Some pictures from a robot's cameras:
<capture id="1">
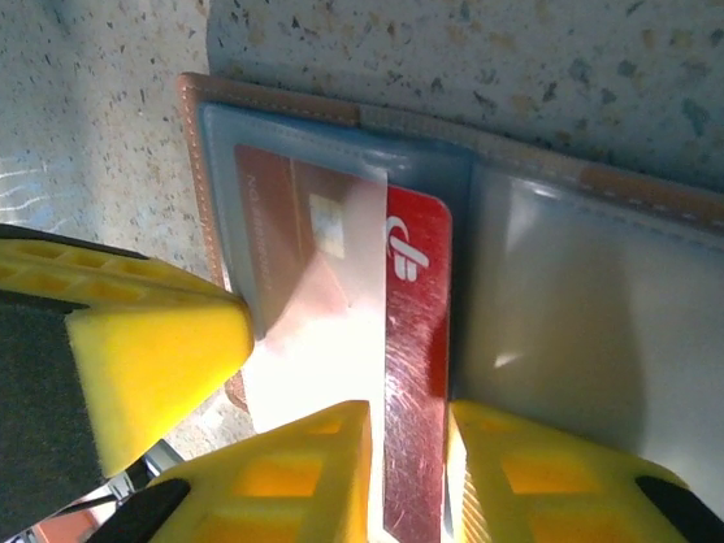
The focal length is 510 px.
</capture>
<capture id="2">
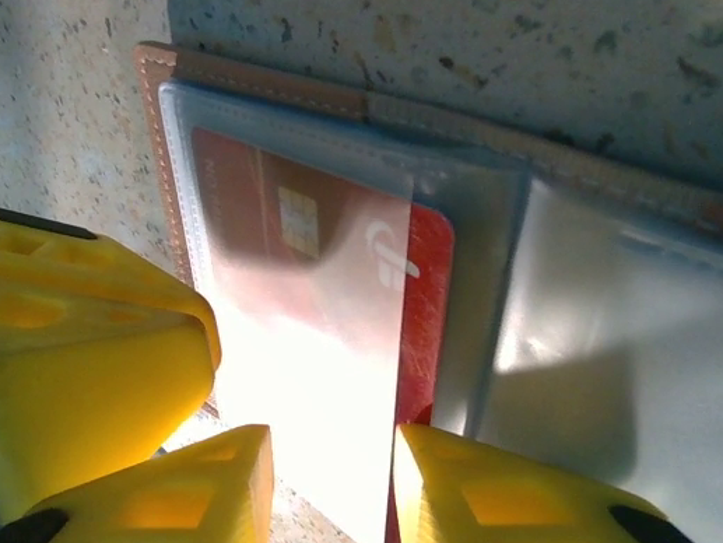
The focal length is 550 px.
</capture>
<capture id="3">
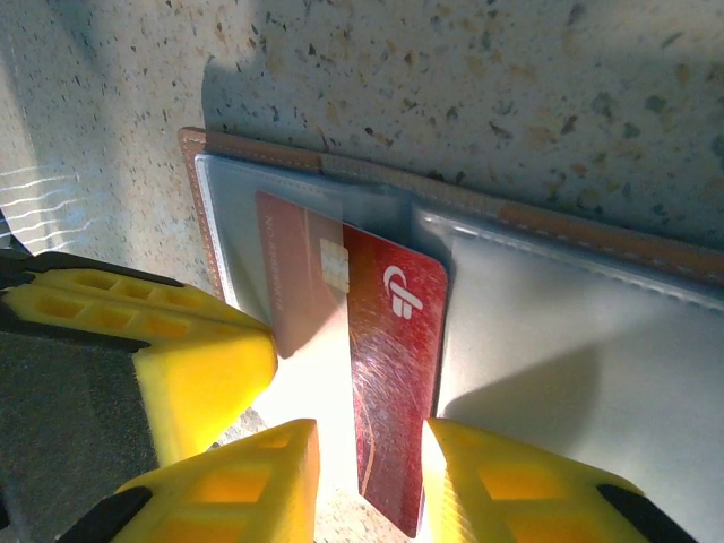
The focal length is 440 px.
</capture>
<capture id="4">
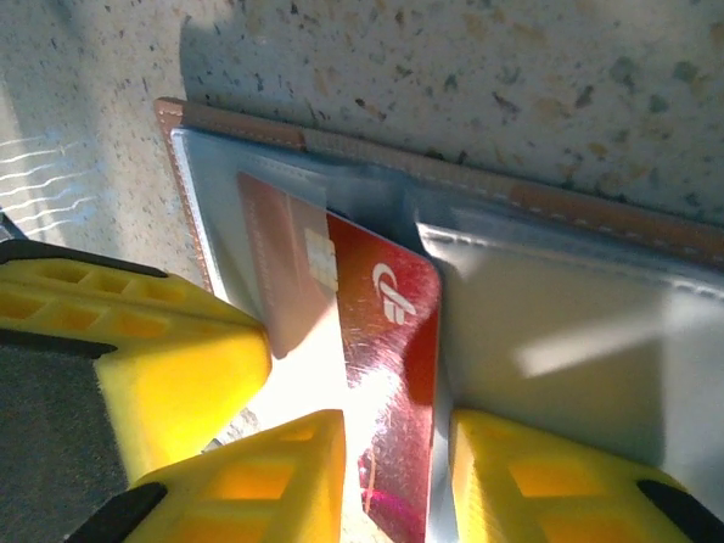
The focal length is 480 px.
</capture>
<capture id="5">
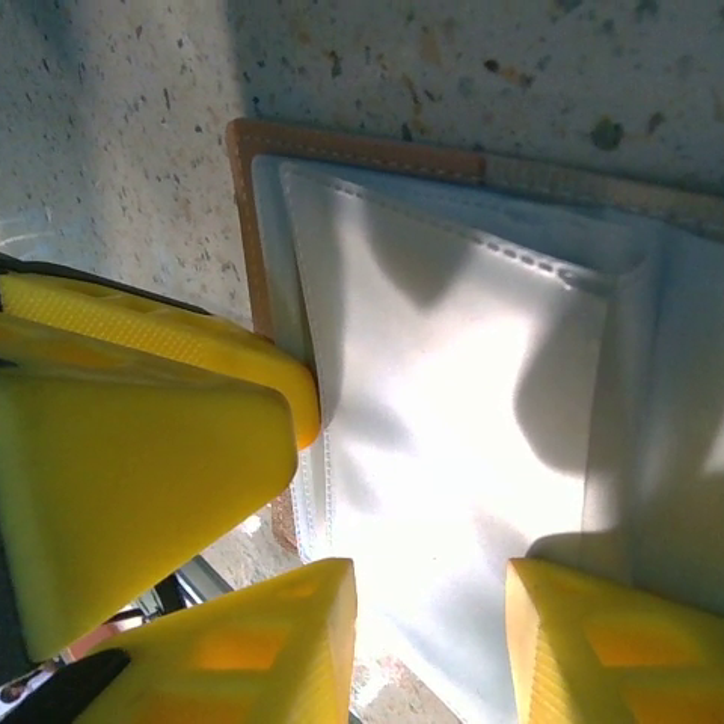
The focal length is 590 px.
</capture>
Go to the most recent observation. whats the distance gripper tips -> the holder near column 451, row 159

6.4 centimeters

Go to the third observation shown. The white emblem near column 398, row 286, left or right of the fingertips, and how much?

0.5 centimeters to the right

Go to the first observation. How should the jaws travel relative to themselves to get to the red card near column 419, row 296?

0.2 centimeters to the right, 2.6 centimeters up and 0.3 centimeters forward

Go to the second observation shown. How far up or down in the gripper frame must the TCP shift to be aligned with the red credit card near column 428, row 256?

3.8 centimeters up

